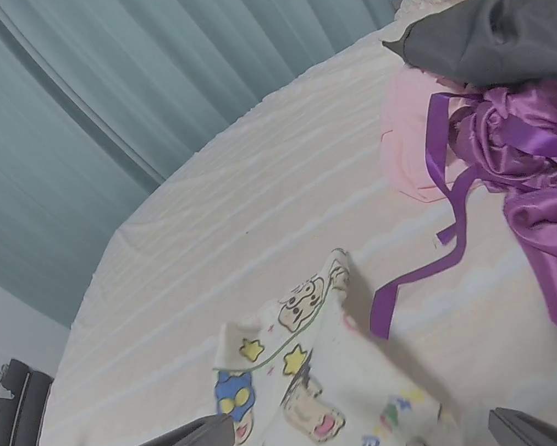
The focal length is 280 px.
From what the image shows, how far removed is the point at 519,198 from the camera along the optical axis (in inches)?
5.20

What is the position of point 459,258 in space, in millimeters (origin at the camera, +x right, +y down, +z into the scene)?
(120, 21, 164)

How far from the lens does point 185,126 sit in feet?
4.379

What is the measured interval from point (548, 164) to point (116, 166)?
5.368ft

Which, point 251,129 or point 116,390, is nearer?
point 116,390

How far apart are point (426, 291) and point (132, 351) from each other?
0.442 metres

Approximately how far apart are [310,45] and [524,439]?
1394mm

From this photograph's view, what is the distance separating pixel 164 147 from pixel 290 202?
120.7 cm

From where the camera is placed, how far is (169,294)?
0.440 m

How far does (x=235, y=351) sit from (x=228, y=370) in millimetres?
19

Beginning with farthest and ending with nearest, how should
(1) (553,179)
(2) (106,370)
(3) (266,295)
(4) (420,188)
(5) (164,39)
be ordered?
1. (5) (164,39)
2. (2) (106,370)
3. (3) (266,295)
4. (4) (420,188)
5. (1) (553,179)

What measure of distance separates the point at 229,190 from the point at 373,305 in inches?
16.82

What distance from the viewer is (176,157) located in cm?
140.9

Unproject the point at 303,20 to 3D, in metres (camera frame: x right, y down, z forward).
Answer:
(0.061, -0.859, 1.107)

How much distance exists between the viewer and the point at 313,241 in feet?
0.933

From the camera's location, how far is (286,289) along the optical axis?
26.2 centimetres

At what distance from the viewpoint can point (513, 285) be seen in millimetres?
128

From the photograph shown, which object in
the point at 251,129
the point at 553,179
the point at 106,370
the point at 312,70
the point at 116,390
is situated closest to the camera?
the point at 553,179

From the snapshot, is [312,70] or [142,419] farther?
[312,70]

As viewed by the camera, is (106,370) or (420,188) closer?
(420,188)

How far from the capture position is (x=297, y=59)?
1.196 meters

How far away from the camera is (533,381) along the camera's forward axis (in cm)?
8.9

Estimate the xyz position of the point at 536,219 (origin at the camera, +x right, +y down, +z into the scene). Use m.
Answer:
(0.147, -0.008, 0.122)
